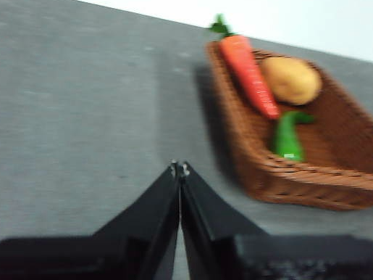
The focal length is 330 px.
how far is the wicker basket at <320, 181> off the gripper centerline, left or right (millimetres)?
113 mm right, more or less.
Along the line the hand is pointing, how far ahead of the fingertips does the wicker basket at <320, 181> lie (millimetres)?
The wicker basket at <320, 181> is 113 mm ahead.
